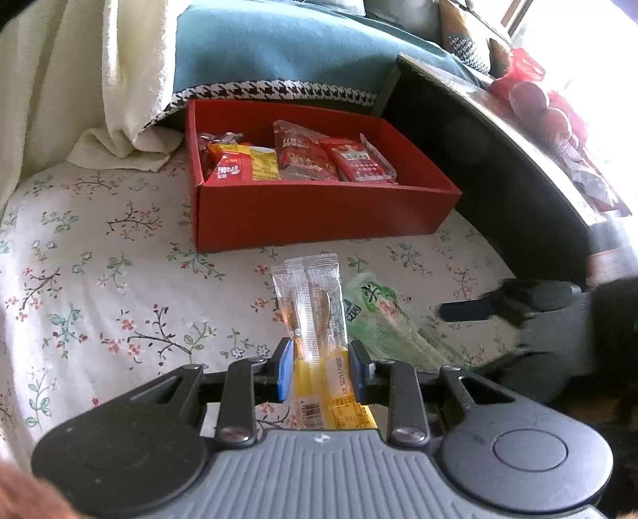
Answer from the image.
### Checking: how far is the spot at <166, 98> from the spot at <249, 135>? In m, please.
0.139 metres

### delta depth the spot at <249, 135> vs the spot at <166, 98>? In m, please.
0.127 metres

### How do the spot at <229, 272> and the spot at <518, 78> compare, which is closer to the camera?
The spot at <229, 272>

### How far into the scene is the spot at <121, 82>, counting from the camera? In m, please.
0.189 metres

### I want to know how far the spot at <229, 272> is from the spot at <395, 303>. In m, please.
0.152 metres

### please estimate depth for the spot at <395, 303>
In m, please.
0.272 metres

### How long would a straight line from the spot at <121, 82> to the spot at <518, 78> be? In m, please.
0.812 metres

